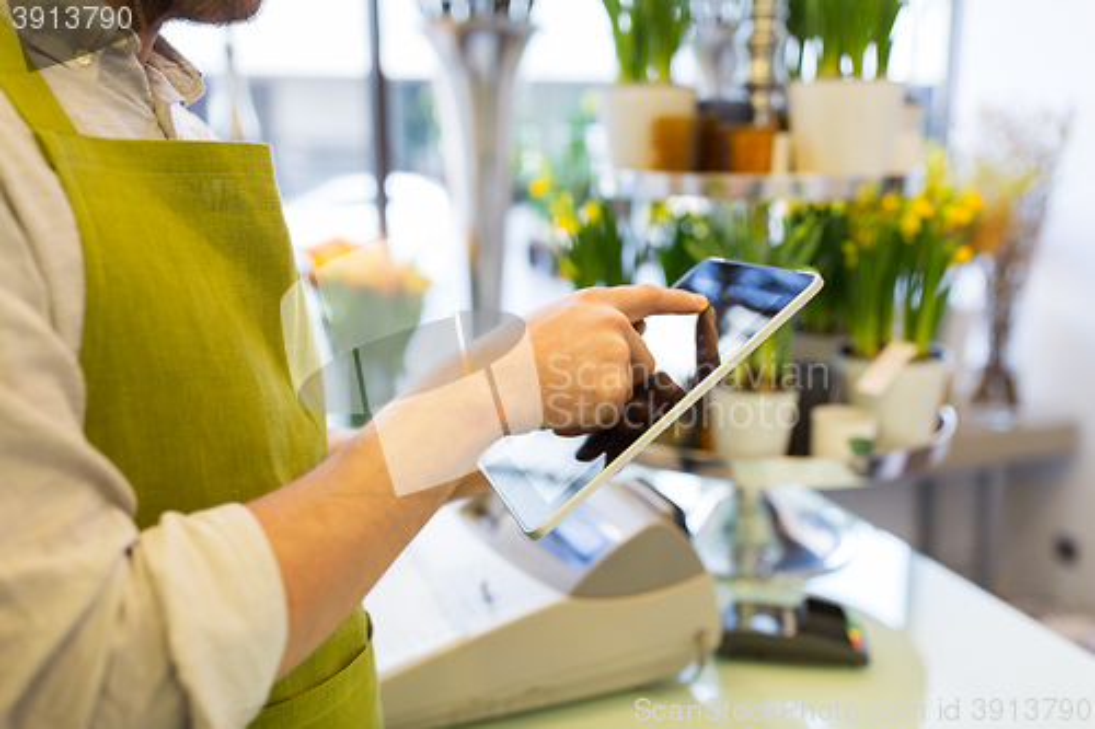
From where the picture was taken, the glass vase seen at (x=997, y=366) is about 1.8 meters away.
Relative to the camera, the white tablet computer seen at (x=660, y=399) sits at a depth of 0.7 meters.
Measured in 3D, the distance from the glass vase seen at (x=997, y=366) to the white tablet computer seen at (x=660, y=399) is 1.3 meters.
